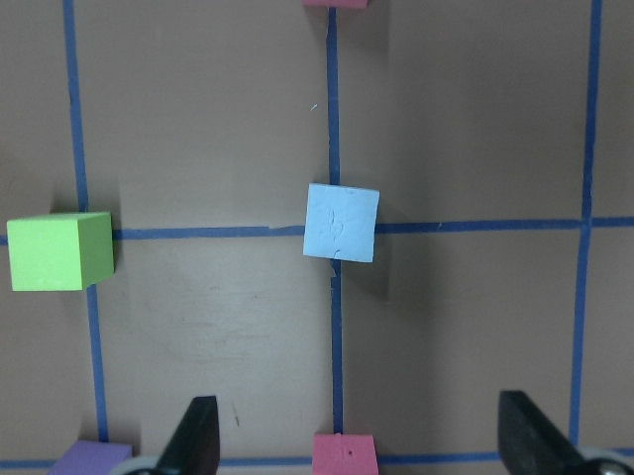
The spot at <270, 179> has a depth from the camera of 43.6 centimetres.
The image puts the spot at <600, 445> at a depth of 47.2 centimetres.
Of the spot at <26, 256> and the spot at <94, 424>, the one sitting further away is the spot at <94, 424>.
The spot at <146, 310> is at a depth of 45.4 centimetres.
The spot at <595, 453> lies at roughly 47.2 centimetres from the camera.
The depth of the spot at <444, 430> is 47.1 centimetres.
